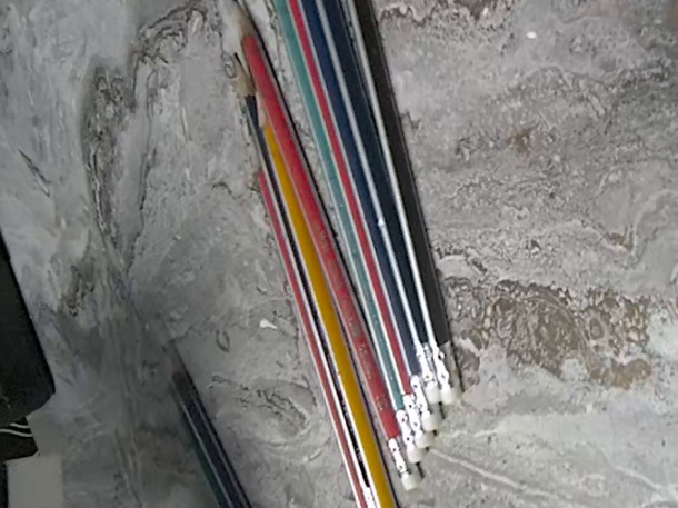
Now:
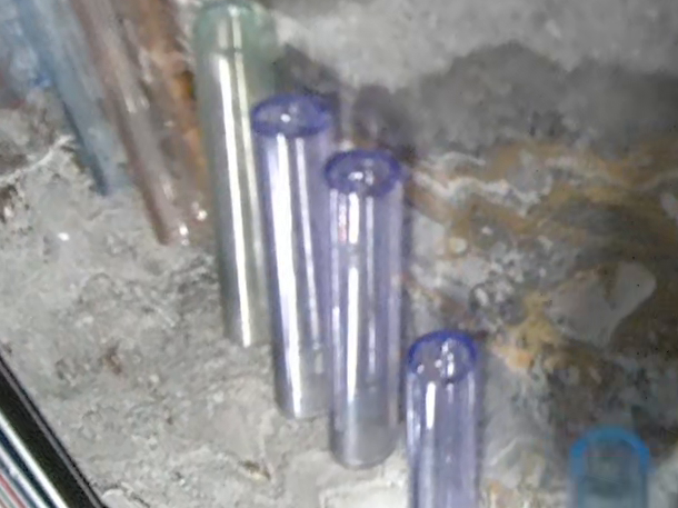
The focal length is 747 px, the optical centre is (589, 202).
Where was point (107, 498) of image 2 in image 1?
[443, 262]
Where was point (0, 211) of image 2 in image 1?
[478, 10]
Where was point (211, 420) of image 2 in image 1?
[596, 196]
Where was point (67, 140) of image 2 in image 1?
out of view
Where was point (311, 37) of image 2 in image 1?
out of view
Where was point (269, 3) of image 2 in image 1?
out of view
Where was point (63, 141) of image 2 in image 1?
out of view
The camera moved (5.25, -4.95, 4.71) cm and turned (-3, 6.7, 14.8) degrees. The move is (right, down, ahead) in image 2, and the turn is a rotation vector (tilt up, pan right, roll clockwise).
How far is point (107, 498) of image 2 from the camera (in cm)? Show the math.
Same point in image 1: (443, 262)
Lens distortion: small, but non-square pixels can throw off triangulation
Estimated depth ≈ 18.9 cm
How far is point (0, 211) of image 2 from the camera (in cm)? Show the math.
Same point in image 1: (478, 10)
Lens distortion: small, but non-square pixels can throw off triangulation
Estimated depth ≈ 15.1 cm
